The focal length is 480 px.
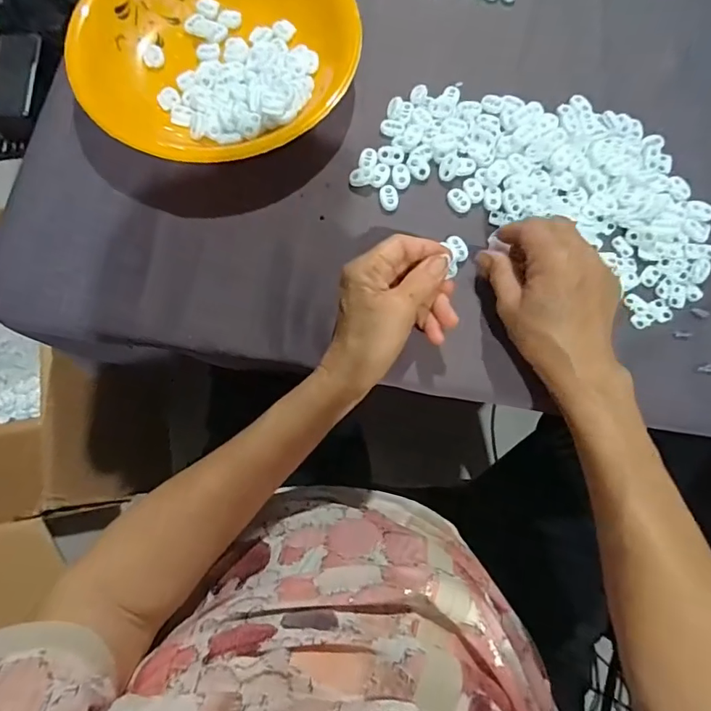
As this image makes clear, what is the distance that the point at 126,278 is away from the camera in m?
0.376

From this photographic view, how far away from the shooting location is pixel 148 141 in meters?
0.383

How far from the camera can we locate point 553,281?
316mm

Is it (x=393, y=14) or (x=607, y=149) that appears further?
(x=393, y=14)

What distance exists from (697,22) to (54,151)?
0.608 meters

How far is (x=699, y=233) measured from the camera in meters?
0.404

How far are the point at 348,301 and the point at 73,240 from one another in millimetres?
240

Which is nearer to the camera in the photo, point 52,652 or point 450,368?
point 52,652

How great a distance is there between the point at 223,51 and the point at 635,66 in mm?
378

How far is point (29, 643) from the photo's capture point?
0.760 feet

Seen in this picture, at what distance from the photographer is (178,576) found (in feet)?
0.981

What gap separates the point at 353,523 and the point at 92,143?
0.385 meters

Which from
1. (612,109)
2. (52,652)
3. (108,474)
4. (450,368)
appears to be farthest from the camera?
(108,474)

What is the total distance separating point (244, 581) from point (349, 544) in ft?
0.249

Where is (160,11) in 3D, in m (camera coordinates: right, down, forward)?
(-0.183, -0.322, 0.431)

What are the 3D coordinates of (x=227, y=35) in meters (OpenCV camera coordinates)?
(-0.120, -0.298, 0.432)

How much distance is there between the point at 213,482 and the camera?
304 mm

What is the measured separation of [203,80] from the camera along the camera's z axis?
1.348 feet

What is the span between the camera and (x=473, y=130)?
0.417 m

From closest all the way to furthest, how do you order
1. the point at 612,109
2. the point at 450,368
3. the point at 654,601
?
the point at 654,601 < the point at 450,368 < the point at 612,109

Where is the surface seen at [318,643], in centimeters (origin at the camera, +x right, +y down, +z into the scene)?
(-2.0, 15.0, 25.6)

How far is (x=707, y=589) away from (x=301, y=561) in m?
0.238
